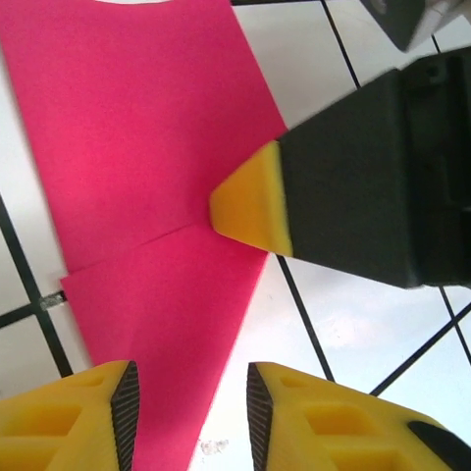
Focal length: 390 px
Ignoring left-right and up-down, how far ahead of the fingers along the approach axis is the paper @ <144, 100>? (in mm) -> 96 mm more.
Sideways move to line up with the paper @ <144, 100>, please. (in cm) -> Estimate: 1.9 cm left.
